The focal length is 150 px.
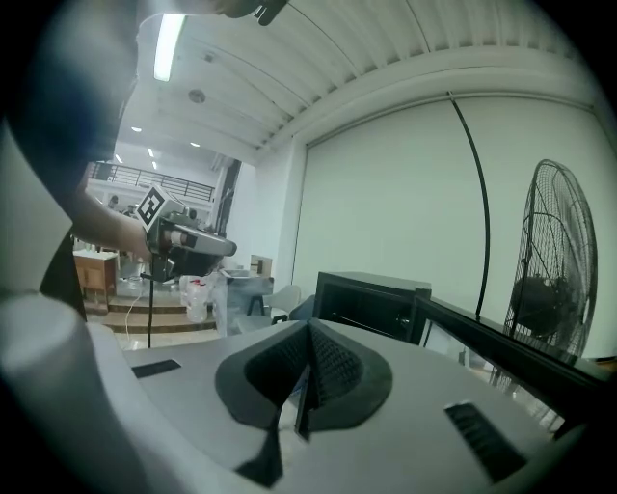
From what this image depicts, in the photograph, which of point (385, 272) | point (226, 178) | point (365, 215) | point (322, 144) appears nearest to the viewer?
point (385, 272)

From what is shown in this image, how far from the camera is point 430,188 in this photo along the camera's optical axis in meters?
0.792

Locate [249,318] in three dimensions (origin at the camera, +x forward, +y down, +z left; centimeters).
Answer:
(122.4, 68.0, 55.9)

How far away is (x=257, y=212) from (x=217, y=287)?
116.6 centimetres

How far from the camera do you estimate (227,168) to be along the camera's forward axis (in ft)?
19.694

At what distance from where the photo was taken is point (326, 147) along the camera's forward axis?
4.980 feet

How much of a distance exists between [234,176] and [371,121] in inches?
218.06

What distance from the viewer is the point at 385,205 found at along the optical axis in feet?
3.361

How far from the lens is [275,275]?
5.094 feet

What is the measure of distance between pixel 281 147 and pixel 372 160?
141.7cm

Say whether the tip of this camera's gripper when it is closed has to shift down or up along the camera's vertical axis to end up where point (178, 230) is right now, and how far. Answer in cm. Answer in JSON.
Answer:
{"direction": "up", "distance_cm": 7.6}

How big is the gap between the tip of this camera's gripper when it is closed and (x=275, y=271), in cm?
151.2

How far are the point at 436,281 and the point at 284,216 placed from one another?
1.487 m

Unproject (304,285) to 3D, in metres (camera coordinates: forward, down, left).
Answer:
(1.541, 0.420, 0.051)

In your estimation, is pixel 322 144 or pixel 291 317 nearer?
pixel 291 317

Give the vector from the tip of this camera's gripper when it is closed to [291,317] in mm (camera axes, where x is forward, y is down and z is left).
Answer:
(912, 483, 122)

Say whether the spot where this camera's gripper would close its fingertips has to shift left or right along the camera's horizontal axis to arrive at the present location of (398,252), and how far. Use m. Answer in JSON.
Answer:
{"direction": "right", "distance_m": 0.641}

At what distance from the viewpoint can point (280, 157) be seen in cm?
182.6

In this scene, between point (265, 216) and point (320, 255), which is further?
point (265, 216)

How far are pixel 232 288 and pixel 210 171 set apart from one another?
307.09 inches

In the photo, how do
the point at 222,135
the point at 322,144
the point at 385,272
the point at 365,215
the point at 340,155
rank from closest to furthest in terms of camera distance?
the point at 385,272, the point at 365,215, the point at 340,155, the point at 322,144, the point at 222,135

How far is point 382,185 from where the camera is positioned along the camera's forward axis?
41.25 inches

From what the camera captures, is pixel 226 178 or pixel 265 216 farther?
pixel 226 178

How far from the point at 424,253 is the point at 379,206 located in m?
0.481

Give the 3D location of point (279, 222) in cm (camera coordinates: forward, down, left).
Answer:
(161.0, -27.1, 33.7)

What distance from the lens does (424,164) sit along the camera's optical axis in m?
0.813

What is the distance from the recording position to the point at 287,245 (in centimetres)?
163.6
